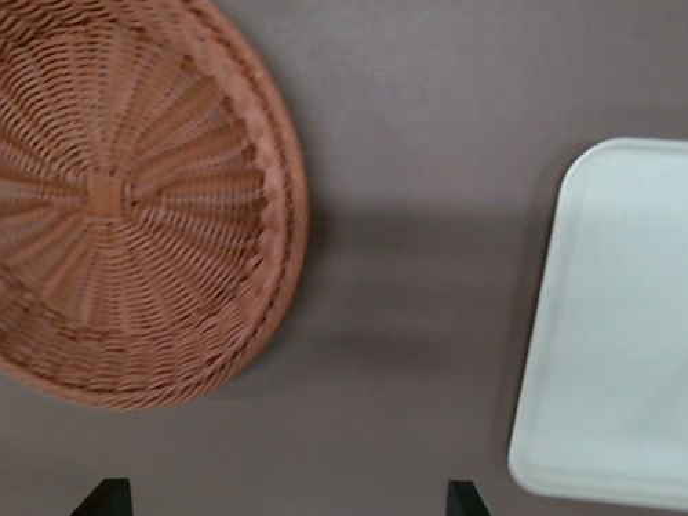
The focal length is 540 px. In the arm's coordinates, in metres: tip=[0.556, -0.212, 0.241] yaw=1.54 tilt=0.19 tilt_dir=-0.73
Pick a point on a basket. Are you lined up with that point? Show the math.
Basket: at (98, 202)
Spot straight below the gripper: (355, 287)
Offset right in the image: about -0.184 m
Offset up in the image: about 0.061 m
Image right, in the arm's axes = (cos(yaw), sin(yaw)) = (cos(1.54), sin(1.54)) = (0.031, 1.000)
Image up, in the arm's axes = (-sin(yaw), cos(yaw)) = (-1.000, 0.031)
Move = offset right * image right + offset up * image up = -0.184 * (0.031, 1.000) + 0.061 * (-1.000, 0.031) = (-0.067, -0.182) m
Target = tip + move = (0.556, -0.212) + (-0.067, -0.182) = (0.489, -0.394) m
Length of the move = sqrt((-0.067)^2 + (-0.182)^2) = 0.194 m
Lined up (within 0.02 m)? 0.194 >= 0.02, so no
